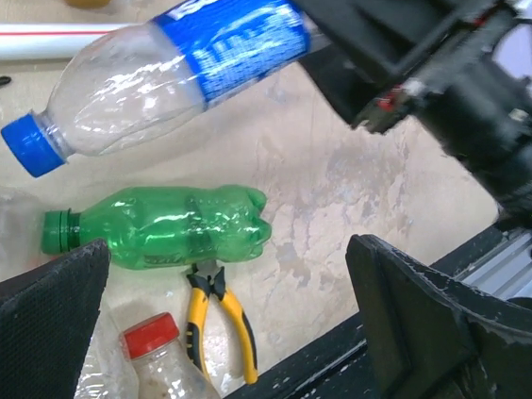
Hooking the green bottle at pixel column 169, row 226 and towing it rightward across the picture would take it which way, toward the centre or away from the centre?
toward the centre
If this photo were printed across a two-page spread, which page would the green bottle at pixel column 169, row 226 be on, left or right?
left
